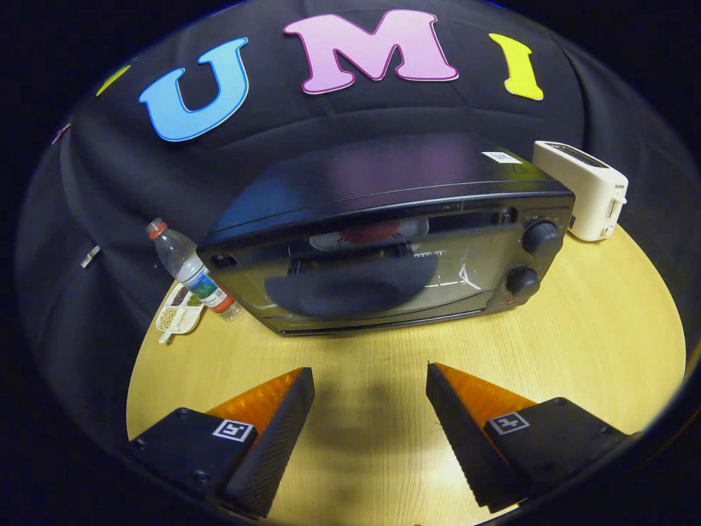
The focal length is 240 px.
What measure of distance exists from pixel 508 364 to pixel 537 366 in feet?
0.132

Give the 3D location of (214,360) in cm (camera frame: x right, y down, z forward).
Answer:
(-20.9, 16.5, 28.4)

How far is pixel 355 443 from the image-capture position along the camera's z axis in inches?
6.75

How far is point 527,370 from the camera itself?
17.7 cm

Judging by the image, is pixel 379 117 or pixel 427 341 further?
pixel 379 117

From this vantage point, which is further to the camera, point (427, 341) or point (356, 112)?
point (356, 112)

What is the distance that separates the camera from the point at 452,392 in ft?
0.317

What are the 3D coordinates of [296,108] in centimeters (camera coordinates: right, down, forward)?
(-14.3, -43.5, 45.3)

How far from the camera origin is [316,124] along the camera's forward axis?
490mm

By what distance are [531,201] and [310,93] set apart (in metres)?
0.569

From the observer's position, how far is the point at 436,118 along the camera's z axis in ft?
1.540

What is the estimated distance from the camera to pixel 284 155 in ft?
1.799

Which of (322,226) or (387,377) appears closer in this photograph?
(322,226)

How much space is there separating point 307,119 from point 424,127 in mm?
297

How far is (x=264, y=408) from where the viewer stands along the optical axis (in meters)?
0.088

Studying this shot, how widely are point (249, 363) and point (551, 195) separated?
0.374 metres

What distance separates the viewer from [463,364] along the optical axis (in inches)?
8.27
